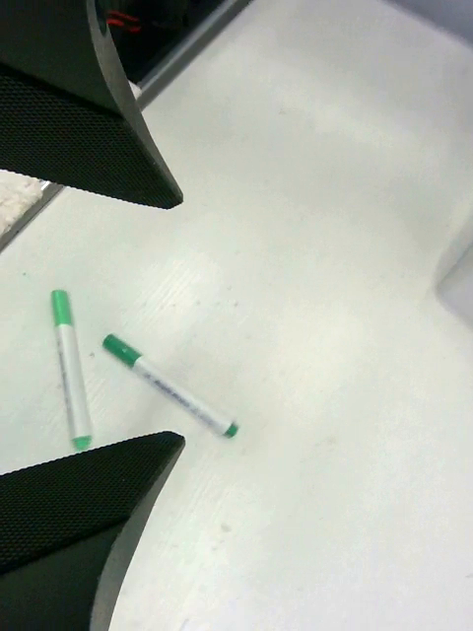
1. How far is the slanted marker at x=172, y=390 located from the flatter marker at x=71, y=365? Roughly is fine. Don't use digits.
Eight centimetres.
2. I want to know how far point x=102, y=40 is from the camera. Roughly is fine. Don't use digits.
Seven centimetres.
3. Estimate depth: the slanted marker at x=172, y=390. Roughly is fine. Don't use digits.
Twenty-nine centimetres.
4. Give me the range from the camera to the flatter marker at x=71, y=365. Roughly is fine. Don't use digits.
Twenty-nine centimetres.
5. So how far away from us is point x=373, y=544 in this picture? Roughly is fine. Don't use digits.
Twenty-eight centimetres.
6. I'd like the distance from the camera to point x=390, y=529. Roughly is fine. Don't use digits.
Twenty-eight centimetres.
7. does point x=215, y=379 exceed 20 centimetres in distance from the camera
Yep.
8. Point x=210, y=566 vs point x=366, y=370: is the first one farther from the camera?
Nope.
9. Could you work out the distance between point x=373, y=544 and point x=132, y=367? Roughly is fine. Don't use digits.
Twenty-two centimetres.
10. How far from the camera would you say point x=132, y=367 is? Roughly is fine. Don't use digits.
Twenty-nine centimetres.
